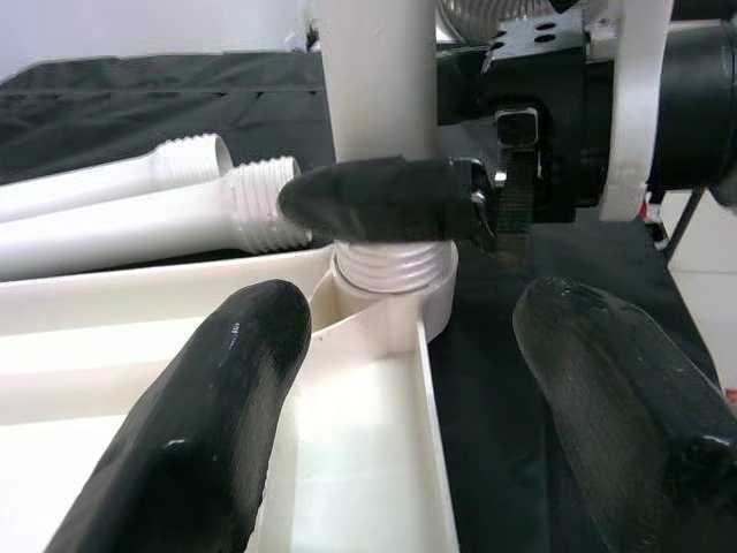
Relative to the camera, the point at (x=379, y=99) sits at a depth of 14.9 centimetres.
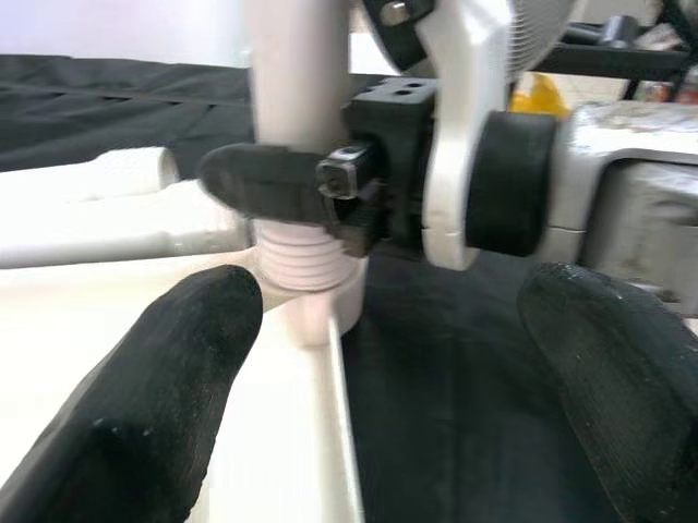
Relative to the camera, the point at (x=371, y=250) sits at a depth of 15.5 centimetres.
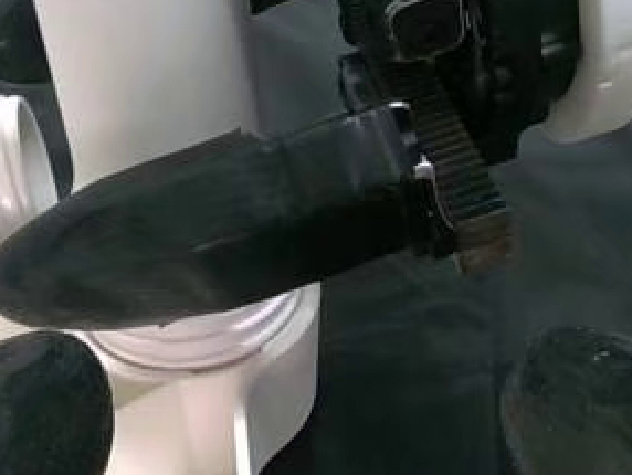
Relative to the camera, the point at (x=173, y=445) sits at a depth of 18.6 centimetres.
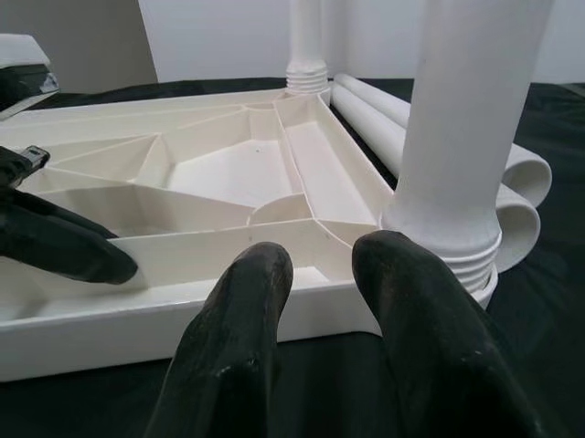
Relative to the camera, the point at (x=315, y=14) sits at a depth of 39.1 centimetres.
